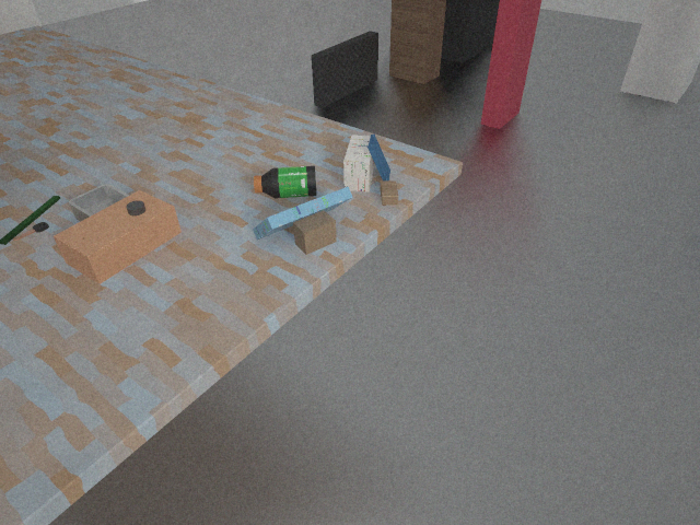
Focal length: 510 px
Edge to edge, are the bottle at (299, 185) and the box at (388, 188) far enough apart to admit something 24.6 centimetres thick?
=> No.
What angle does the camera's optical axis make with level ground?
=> 40 deg.
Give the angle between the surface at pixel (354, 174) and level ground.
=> 90 deg.
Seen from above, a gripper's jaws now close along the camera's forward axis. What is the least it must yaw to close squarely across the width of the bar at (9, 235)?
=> 78 deg.
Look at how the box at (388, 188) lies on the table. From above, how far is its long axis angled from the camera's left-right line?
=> 89 deg.
